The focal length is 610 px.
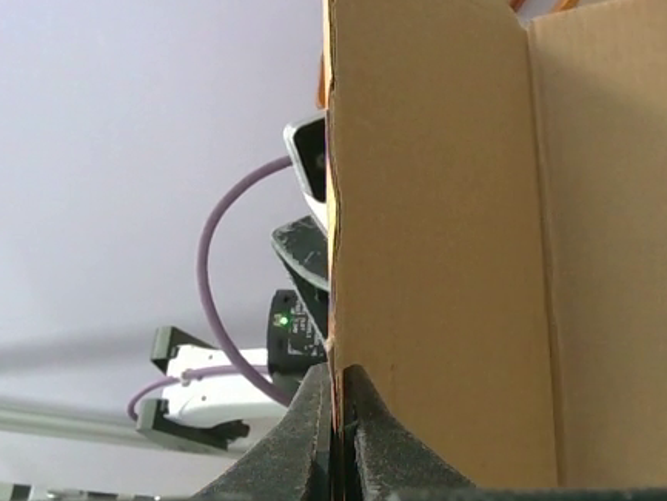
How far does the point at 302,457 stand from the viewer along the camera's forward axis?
0.268 ft

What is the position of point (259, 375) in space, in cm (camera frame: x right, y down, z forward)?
(-5.6, 9.4, 45.2)

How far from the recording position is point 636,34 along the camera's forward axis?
0.212 meters

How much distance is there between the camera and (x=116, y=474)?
857 millimetres

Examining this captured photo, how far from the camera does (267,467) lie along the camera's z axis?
78 mm

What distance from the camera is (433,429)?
171 millimetres

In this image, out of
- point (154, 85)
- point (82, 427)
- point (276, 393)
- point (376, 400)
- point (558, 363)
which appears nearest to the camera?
point (376, 400)

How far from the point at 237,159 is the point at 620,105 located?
2.100 ft

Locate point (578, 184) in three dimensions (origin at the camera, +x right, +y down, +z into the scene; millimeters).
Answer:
(90, -24, 221)

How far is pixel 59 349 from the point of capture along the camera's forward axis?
0.841 meters

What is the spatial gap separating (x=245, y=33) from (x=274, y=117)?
0.351 ft

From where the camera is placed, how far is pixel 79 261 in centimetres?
80.6

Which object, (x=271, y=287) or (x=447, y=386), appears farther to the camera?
(x=271, y=287)

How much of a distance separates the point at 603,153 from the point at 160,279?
712 mm

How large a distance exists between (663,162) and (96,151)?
0.698 m

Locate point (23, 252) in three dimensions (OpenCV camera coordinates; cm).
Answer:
(-39.9, 0.3, 78.6)

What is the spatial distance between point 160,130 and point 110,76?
8.3cm

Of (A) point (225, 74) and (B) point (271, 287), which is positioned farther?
(B) point (271, 287)

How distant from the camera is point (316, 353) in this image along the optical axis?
1.158ft

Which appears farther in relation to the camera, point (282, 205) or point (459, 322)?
point (282, 205)

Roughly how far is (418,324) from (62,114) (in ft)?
2.281

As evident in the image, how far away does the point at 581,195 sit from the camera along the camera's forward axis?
0.221m

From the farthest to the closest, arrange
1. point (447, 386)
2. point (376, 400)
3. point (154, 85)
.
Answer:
point (154, 85)
point (447, 386)
point (376, 400)
